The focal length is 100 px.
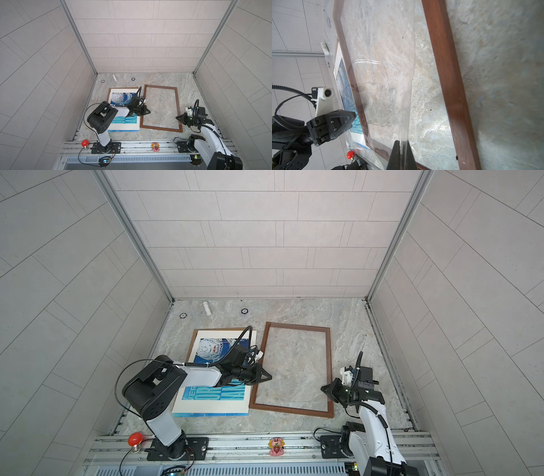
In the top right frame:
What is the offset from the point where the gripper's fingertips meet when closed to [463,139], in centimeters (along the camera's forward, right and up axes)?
(0.7, 6.6, 0.2)

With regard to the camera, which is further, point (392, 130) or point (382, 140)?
point (382, 140)

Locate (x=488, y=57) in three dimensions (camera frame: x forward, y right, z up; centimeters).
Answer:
(8.0, 7.2, 2.7)

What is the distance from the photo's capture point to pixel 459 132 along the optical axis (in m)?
0.104

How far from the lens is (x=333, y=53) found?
49.8 centimetres

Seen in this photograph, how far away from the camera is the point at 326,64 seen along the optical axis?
0.739 meters

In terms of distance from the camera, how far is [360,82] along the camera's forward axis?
30.2 cm

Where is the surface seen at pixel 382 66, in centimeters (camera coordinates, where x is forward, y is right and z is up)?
(19.5, -4.3, 4.7)

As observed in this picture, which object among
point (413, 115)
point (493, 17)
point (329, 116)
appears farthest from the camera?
point (329, 116)

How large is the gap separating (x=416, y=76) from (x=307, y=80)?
0.943 m

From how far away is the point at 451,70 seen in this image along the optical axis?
0.322 ft

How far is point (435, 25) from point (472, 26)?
34mm

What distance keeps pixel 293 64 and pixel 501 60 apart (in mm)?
1074

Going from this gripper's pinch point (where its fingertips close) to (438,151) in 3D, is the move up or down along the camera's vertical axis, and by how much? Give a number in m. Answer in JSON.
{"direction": "down", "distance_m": 0.030}

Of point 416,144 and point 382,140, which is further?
point 382,140

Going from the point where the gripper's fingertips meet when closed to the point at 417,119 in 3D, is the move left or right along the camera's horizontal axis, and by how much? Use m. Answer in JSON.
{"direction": "right", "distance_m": 0.024}

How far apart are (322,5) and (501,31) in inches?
27.09

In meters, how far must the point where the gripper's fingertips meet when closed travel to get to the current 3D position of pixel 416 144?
0.086

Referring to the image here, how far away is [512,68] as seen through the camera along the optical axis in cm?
7.2

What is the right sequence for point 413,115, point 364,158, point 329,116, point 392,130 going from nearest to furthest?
1. point 413,115
2. point 392,130
3. point 329,116
4. point 364,158

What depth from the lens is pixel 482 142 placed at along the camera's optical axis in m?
0.095

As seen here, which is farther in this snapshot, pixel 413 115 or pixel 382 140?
pixel 382 140

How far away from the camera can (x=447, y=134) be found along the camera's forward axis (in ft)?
0.397

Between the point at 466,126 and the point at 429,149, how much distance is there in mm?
77

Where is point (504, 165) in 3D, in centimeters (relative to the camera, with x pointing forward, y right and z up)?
(8.6, 9.2, -6.2)

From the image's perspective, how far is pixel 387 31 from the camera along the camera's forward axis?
0.163 metres

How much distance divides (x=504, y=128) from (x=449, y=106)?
4.6cm
